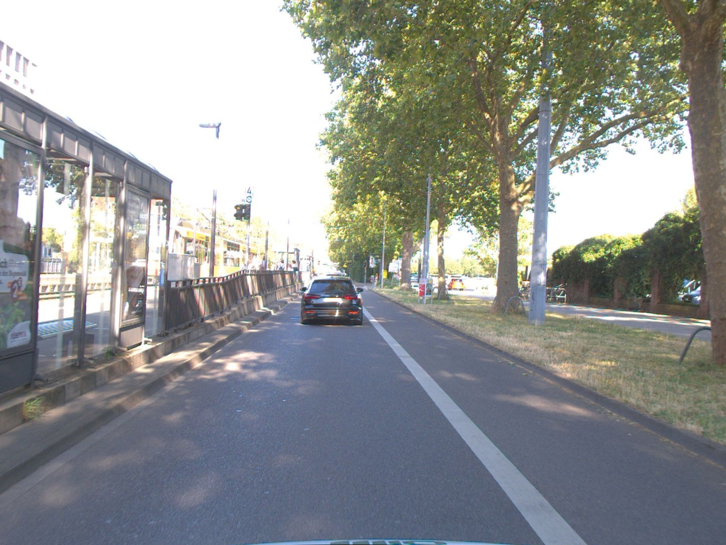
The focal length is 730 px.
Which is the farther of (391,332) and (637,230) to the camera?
(637,230)

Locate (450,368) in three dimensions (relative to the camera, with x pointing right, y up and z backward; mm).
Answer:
(1408, -1470, -11842)

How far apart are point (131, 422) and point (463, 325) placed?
1354cm

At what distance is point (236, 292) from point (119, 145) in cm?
1115

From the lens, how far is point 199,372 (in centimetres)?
1098

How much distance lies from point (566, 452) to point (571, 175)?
31880 millimetres

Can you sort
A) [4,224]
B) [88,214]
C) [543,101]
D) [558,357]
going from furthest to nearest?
[543,101] → [558,357] → [88,214] → [4,224]

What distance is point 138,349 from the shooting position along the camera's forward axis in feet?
33.9

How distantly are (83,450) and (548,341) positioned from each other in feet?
37.6

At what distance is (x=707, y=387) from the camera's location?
9.77 meters

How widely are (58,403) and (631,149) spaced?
3104 centimetres

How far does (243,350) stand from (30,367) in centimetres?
716

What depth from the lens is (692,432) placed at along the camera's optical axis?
679 cm

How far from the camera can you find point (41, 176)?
6.91 m

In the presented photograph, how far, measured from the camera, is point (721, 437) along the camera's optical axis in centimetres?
657

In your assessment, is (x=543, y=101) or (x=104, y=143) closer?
(x=104, y=143)

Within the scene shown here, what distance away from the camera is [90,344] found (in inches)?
359

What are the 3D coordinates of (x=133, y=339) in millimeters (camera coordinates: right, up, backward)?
(-3304, -908, -10469)

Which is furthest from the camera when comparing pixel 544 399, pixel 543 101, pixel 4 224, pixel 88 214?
pixel 543 101

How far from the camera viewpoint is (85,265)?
8.28 meters

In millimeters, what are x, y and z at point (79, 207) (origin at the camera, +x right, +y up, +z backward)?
(-3161, 685, -8102)

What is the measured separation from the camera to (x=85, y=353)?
8470 mm

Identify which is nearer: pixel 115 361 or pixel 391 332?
pixel 115 361
